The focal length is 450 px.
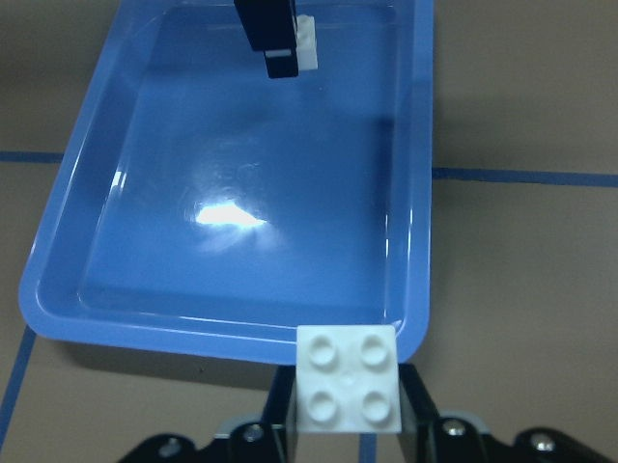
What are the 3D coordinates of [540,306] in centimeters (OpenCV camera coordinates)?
(14.4, 4.7, 28.2)

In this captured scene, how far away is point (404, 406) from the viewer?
0.141 metres

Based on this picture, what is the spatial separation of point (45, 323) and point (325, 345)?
223 millimetres

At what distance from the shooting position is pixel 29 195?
0.358 meters

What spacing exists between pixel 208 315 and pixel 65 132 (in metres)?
0.211

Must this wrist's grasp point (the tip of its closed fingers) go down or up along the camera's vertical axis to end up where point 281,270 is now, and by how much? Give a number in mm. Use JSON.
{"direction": "up", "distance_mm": 31}

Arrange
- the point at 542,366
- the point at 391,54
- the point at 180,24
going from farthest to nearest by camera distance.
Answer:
1. the point at 180,24
2. the point at 391,54
3. the point at 542,366

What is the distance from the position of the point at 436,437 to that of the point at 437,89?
0.981 feet

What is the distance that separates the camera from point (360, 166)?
0.332 metres

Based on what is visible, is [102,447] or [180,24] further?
[180,24]

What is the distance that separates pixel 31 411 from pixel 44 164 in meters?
0.192

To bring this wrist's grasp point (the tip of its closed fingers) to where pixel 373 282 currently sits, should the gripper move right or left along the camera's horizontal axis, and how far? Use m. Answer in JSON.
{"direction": "right", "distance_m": 0.030}

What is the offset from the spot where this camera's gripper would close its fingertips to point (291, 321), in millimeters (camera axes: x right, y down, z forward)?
(-25, 2, 135)

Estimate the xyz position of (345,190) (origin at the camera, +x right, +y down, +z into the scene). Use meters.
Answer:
(0.025, -0.030, 0.326)

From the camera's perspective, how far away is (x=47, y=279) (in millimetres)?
303

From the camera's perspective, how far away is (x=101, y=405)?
0.290 metres

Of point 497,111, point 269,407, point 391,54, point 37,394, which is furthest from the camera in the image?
point 391,54

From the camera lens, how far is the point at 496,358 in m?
0.274

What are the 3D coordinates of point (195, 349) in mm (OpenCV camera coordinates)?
(-69, 70, 267)

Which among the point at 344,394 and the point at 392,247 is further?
the point at 392,247

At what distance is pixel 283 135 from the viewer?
13.76 inches

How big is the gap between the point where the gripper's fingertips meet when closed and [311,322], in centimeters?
13.4

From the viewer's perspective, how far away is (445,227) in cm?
30.9

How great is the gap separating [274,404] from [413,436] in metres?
0.041

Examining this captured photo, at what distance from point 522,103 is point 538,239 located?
110 mm

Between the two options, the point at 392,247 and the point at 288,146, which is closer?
the point at 392,247

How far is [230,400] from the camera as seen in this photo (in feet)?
0.925
